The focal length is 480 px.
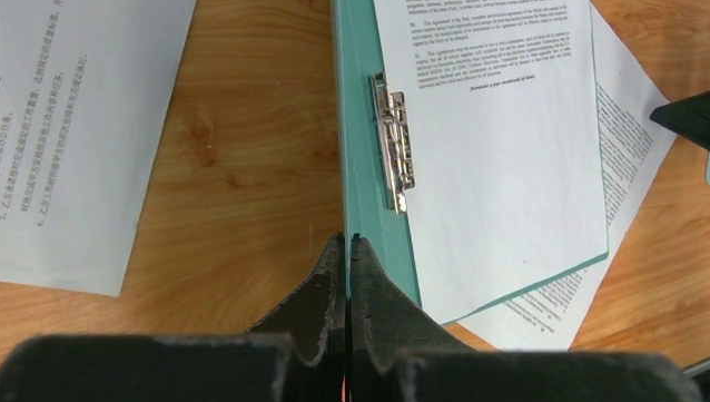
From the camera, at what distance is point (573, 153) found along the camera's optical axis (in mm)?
424

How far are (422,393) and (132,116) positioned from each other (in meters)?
0.281

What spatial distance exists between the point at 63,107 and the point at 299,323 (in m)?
0.243

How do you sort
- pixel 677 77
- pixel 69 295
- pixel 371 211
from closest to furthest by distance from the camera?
pixel 69 295 < pixel 371 211 < pixel 677 77

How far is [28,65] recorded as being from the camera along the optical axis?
25.0cm

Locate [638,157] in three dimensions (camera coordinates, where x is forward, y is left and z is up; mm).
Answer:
(464, -275, 42)

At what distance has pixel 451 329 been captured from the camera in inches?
15.34

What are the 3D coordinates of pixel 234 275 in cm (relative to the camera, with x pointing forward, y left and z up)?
(31.1, 7.8, -4.8)

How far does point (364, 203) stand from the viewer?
0.334m

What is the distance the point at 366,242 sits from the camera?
13.5 cm

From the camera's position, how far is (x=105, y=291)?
0.279m

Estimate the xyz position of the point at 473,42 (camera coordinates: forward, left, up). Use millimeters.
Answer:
(364, -90, 121)

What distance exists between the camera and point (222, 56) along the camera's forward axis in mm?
291

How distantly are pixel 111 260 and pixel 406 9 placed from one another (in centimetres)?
25.3

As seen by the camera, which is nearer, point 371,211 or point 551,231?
point 371,211

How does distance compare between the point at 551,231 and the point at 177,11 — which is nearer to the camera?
the point at 177,11

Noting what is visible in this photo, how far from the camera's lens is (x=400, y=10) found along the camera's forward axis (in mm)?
335

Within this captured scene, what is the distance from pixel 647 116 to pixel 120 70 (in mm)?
458

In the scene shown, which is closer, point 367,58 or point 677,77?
point 367,58

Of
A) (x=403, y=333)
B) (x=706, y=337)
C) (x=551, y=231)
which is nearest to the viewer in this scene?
(x=403, y=333)

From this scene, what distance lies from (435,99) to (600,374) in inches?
13.29

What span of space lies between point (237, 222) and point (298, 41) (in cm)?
12.3

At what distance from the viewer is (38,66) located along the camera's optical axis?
252 mm
